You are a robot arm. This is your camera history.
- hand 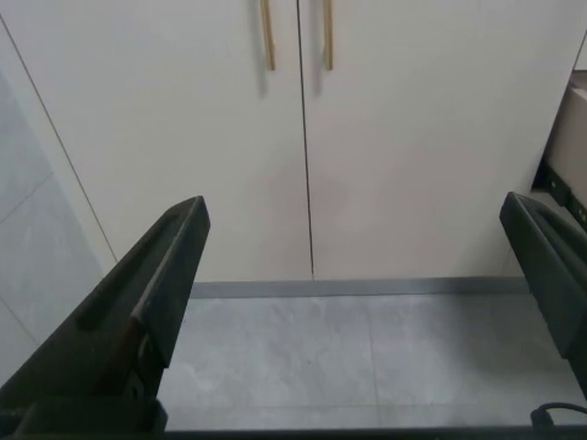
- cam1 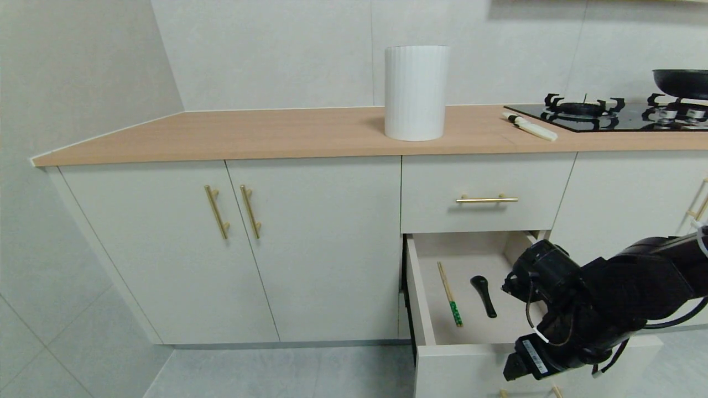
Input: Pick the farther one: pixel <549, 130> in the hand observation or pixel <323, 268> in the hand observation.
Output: Pixel <323, 268> in the hand observation.
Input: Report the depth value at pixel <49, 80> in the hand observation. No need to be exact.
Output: 61 centimetres.
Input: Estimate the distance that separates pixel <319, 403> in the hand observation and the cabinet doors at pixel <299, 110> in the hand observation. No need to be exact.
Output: 55 centimetres.
